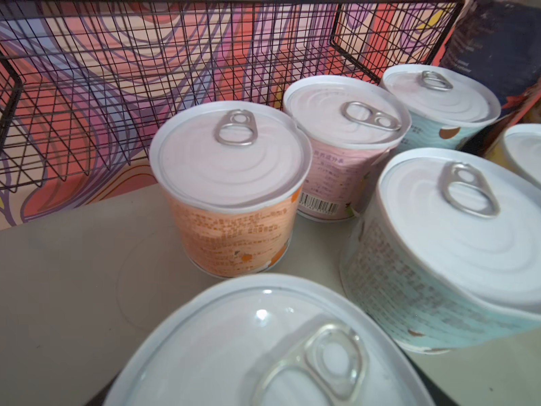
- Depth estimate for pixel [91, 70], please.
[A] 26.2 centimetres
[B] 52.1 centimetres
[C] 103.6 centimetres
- A
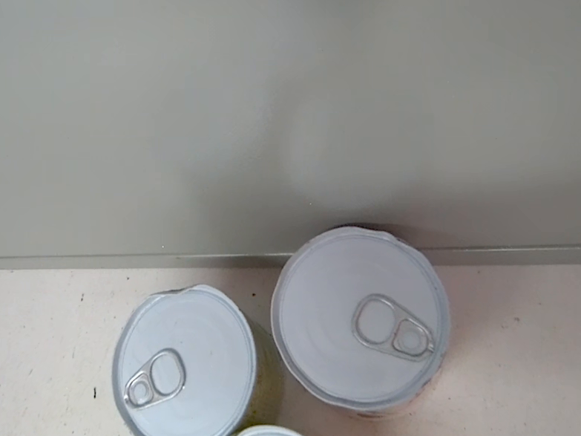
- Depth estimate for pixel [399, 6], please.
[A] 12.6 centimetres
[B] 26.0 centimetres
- A
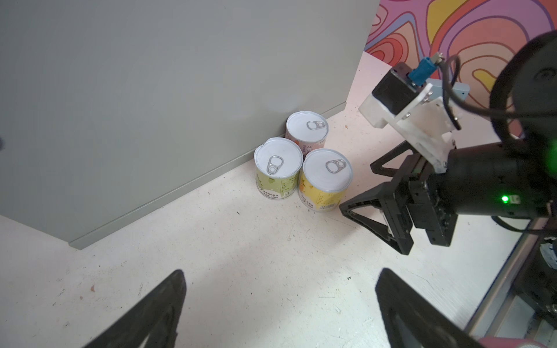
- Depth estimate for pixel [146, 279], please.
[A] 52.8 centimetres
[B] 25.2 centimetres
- B
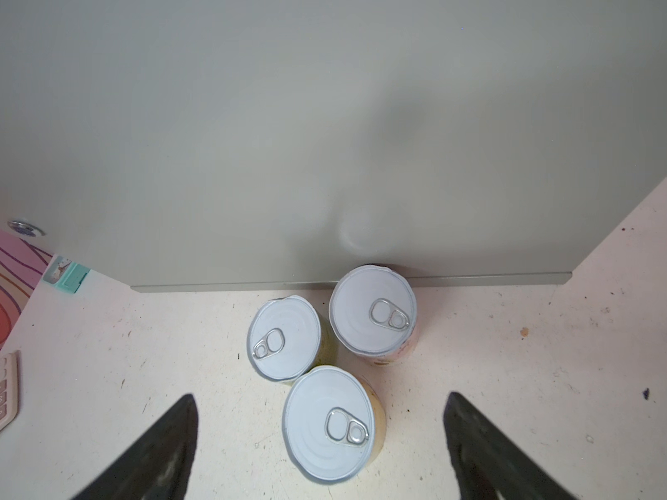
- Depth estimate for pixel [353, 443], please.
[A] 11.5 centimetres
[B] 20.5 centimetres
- B
